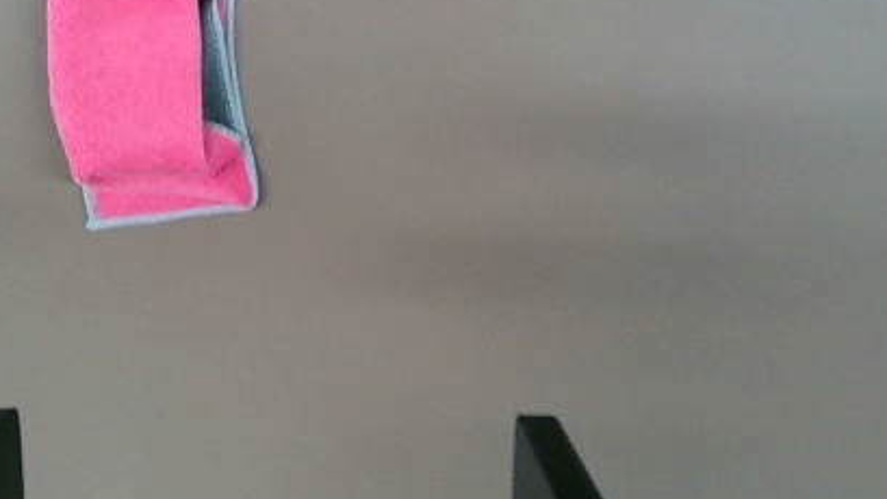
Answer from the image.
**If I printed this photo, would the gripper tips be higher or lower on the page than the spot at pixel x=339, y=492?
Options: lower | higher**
higher

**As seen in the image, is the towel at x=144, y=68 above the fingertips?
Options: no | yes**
yes

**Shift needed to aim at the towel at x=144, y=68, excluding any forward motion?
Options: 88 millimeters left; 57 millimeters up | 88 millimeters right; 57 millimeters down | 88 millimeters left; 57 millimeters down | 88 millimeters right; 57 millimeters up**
88 millimeters left; 57 millimeters up

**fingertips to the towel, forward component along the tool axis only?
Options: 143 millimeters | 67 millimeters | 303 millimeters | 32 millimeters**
303 millimeters

